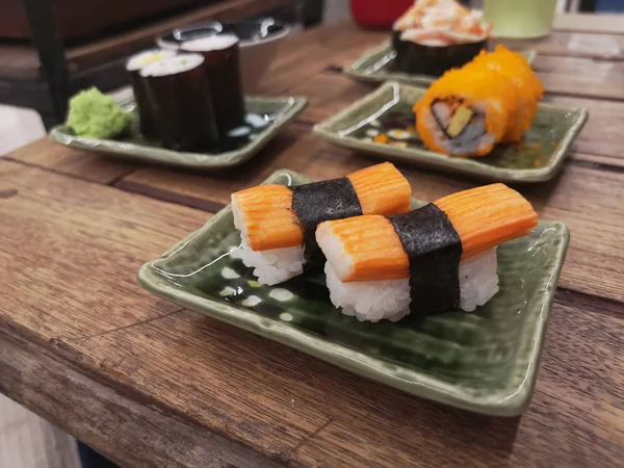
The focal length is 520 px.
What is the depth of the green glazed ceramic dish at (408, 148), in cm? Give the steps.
Endpoints: (313, 125), (563, 162)
Real size ≈ 15.3 cm
Size in the image = √((563 − 313)² + (162 − 125)²) = 253 px
Distance = focal length × real size / size in the image = 520 × 15.3 / 253 = 31.4 cm
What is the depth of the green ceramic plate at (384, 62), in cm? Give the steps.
Endpoints: (364, 52), (532, 62)
Real size ≈ 14.3 cm
Size in the image = √((532 − 364)² + (62 − 52)²) = 168 px
Distance = focal length × real size / size in the image = 520 × 14.3 / 168 = 44.3 cm
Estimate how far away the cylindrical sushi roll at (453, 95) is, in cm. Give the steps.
Endpoints: (413, 110), (515, 110)
Real size ≈ 5.8 cm
Size in the image = 515 − 413 = 102 px
Distance = focal length × real size / size in the image = 520 × 5.8 / 102 = 29.6 cm
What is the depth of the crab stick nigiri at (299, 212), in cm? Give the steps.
Endpoints: (235, 226), (411, 191)
Real size ≈ 7.0 cm
Size in the image = √((411 − 235)² + (226 − 191)²) = 179 px
Distance = focal length × real size / size in the image = 520 × 7.0 / 179 = 20.3 cm
